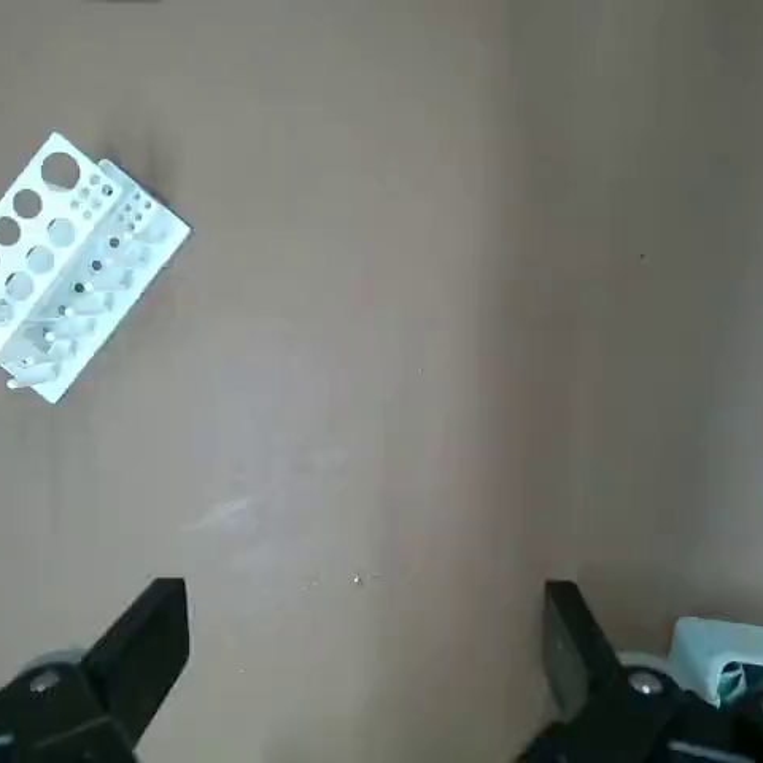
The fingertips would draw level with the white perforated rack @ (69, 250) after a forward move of 34.5 cm.
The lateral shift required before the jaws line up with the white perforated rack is 26.2 cm left.
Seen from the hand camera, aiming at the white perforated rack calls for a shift up.
